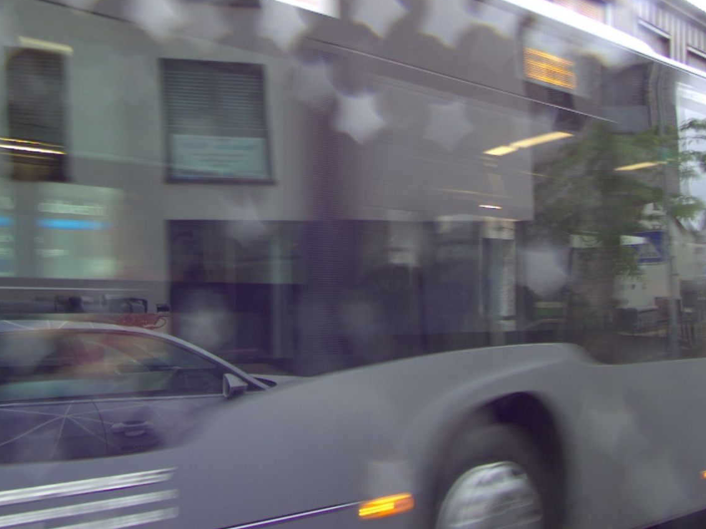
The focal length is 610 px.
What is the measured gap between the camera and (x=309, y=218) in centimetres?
218

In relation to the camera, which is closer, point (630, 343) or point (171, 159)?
point (171, 159)

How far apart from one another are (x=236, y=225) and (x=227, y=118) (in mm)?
381

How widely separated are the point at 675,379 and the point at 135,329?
9.98ft

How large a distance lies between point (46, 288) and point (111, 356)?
481mm

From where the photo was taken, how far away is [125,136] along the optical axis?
5.76ft

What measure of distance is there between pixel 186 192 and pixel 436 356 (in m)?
1.19

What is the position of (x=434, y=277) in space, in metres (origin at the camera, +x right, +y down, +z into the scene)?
(0.39, 0.06, 3.11)

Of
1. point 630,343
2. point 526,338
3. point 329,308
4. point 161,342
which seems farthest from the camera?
point 630,343

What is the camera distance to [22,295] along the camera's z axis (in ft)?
5.10

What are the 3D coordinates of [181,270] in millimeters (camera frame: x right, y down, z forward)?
(-583, 20, 2033)

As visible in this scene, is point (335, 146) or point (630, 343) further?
point (630, 343)

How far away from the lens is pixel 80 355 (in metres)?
2.10

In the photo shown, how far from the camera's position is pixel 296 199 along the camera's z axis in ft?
7.02

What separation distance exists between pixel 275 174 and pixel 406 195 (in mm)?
3540

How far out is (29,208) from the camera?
1.57 metres

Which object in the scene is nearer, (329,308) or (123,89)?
(123,89)

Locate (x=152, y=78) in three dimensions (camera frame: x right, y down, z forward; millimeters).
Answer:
(-638, -570, 1912)

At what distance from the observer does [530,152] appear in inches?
225

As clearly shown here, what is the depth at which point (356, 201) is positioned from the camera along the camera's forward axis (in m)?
2.31

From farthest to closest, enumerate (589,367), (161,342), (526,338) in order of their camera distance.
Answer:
(589,367), (526,338), (161,342)

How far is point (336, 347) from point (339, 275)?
28 cm

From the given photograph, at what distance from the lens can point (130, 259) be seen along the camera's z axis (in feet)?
6.50
